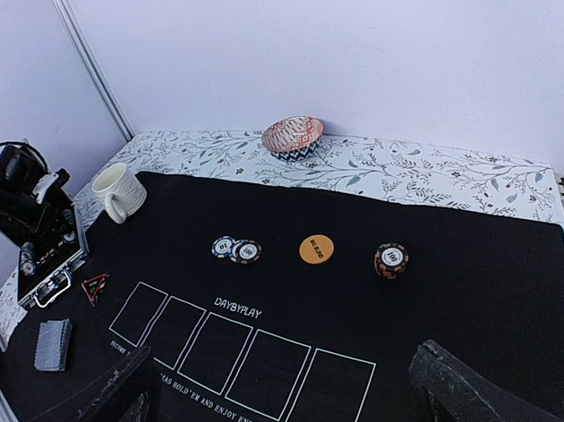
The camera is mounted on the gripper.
distance camera the orange button seen at column 316, row 248
Tell me briefly. I'd estimate 42.1 centimeters.
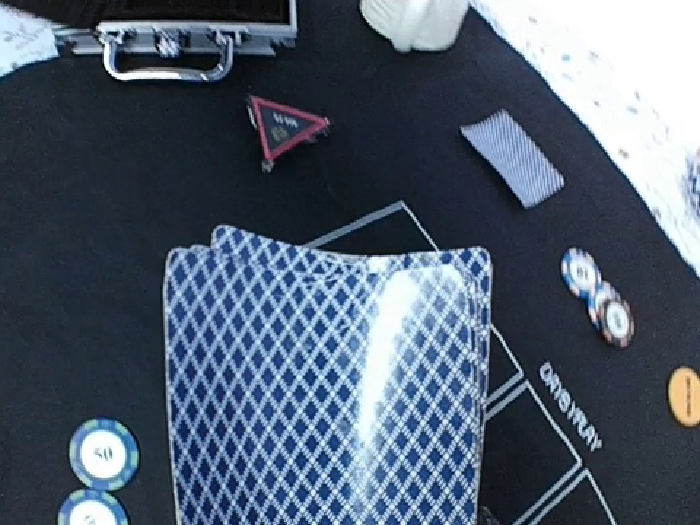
distance camera the spot at pixel column 417, row 374
Tell me briefly. I'd estimate 8.1 centimeters.
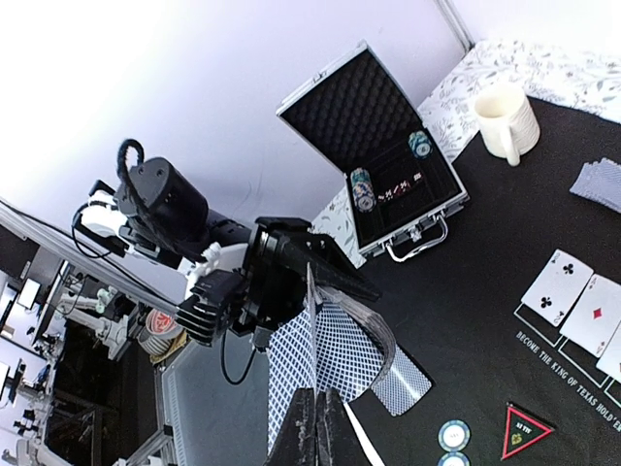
distance camera the open chip case seen at column 383, row 165
Tell me briefly. I'd estimate 64.1 centimeters.
